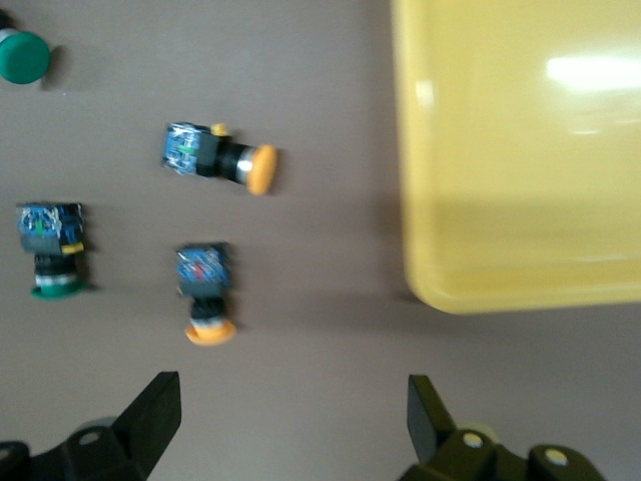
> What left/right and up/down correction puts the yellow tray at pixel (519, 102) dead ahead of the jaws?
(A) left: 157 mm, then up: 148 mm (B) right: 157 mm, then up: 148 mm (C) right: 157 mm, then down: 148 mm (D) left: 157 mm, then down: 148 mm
B
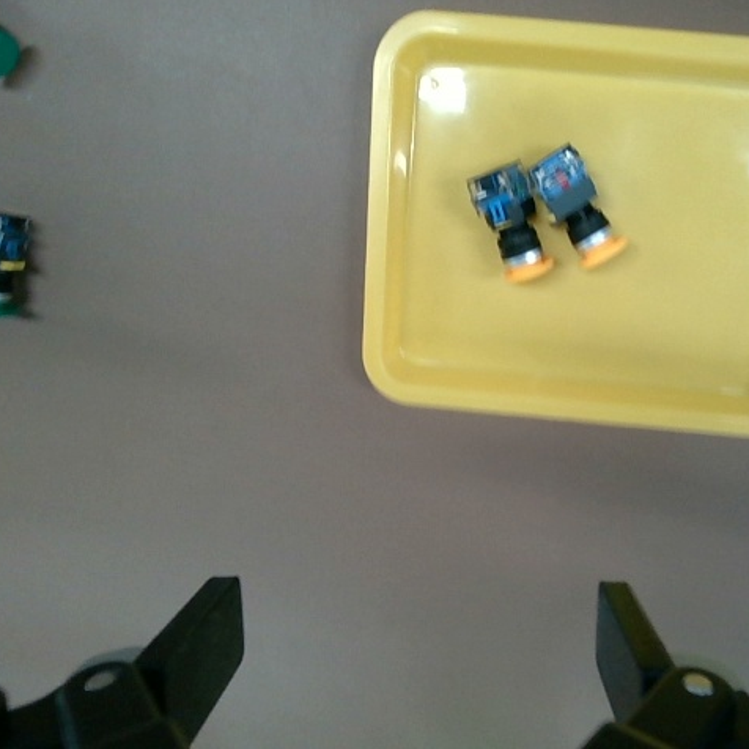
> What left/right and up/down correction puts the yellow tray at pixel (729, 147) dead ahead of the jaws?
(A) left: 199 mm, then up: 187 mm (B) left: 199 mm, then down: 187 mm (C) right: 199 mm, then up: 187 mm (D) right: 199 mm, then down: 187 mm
C
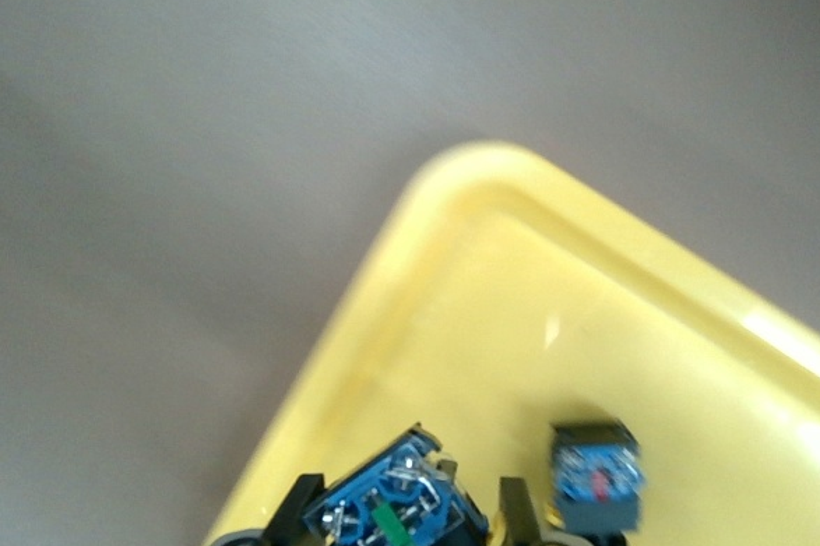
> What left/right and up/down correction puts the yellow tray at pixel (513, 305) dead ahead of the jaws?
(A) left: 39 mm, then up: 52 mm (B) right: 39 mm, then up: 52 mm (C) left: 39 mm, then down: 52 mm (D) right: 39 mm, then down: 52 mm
B
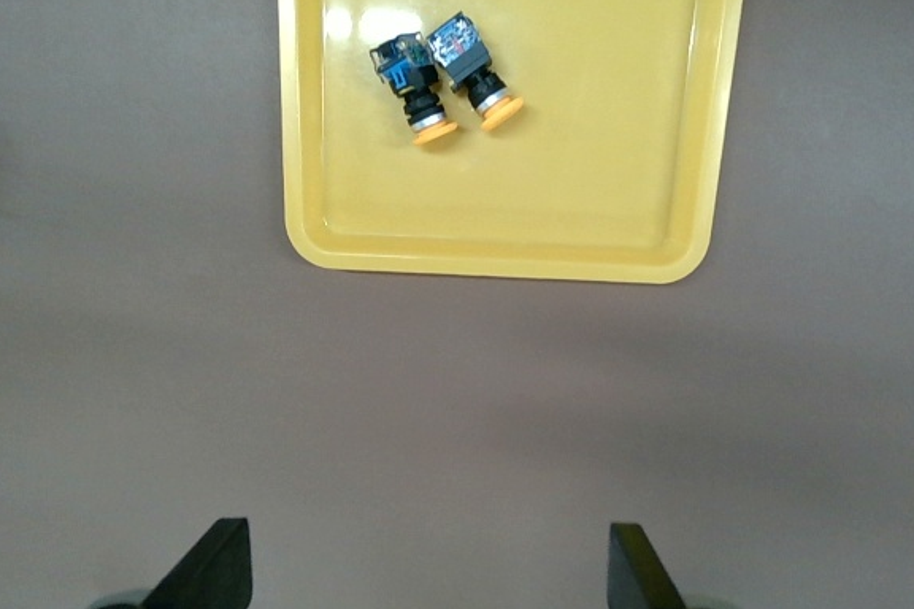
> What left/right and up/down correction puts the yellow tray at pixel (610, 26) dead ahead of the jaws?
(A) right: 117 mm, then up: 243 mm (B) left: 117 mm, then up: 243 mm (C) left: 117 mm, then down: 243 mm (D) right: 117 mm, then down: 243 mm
A
